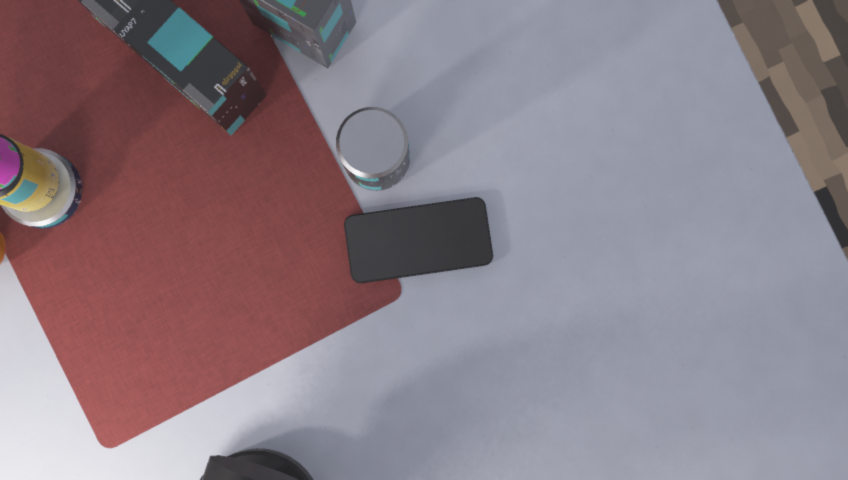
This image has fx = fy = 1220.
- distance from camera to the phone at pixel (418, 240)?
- Somewhere near 133 cm.
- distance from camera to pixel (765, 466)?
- Somewhere near 132 cm.
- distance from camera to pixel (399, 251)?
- Somewhere near 133 cm.
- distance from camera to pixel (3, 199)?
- Somewhere near 121 cm.
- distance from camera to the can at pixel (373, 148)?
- Somewhere near 124 cm.
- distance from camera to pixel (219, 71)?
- Somewhere near 122 cm.
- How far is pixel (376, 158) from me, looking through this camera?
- The camera is 124 cm from pixel (376, 158).
